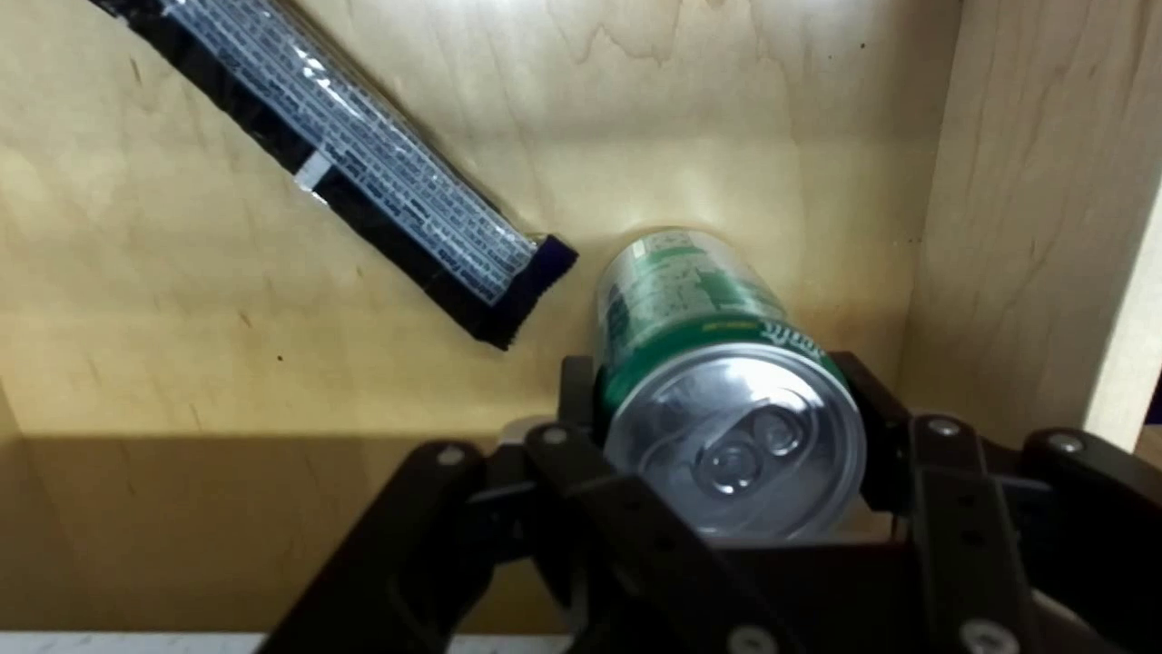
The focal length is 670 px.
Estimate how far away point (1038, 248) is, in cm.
16.4
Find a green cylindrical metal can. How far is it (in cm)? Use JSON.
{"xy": [722, 391], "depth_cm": 13.2}
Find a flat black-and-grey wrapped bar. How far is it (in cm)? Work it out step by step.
Pixel: (355, 153)
Edge pixels: (294, 177), (372, 88)
Span in pixels = √((372 - 294)² + (177 - 88)²) = 118 px
Real span ≈ 3.6 cm
Distance from the camera = focal length · real span / span in pixels = 670 · 3.6 / 118 = 20.4 cm
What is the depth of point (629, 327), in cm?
15.3
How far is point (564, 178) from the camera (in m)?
0.218
